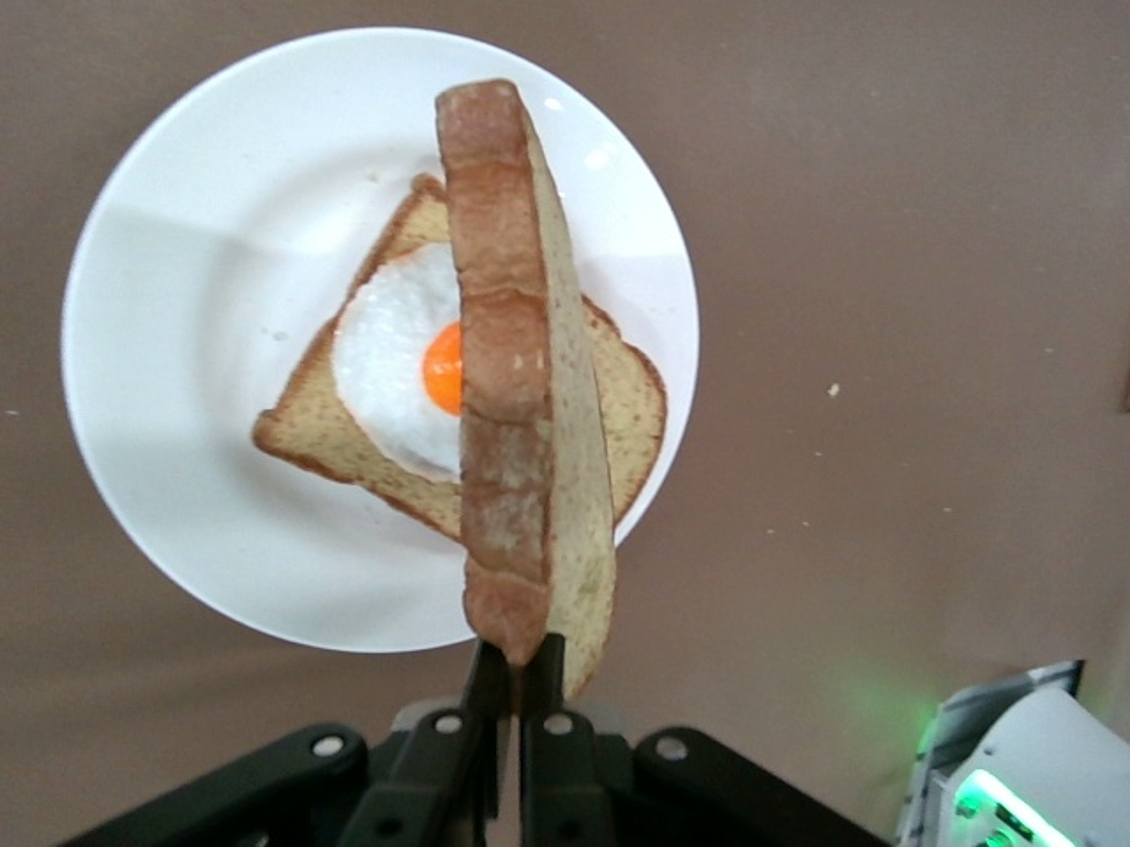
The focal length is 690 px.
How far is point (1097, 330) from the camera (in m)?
0.47
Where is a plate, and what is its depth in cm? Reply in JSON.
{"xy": [195, 230], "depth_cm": 21.4}
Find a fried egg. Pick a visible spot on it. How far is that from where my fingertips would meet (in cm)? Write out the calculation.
Where the fingertips would meet: at (524, 675), depth ≈ 16.4 cm
Fried egg: at (415, 360), depth ≈ 24.4 cm
Ahead = object depth − fingertip depth = 24.4 − 16.4 = 8.0 cm
Right of the fingertips ≈ -4.4 cm
Down from the fingertips ≈ -8.3 cm
Distance = √(ahead² + right² + down²) = √(8.0² + (-4.4)² + (-8.3)²) = 12.3 cm
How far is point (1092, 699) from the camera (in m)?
0.61
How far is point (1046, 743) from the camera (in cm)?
50.7
